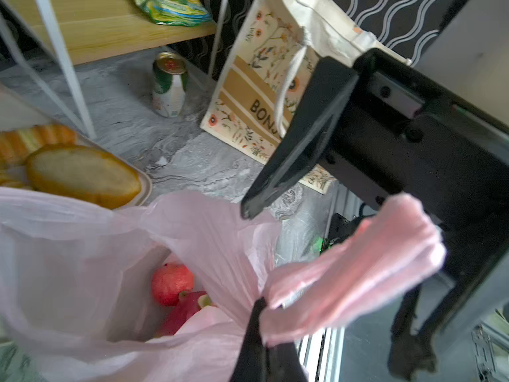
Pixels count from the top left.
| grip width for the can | 2.4 inches |
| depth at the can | 16.7 inches |
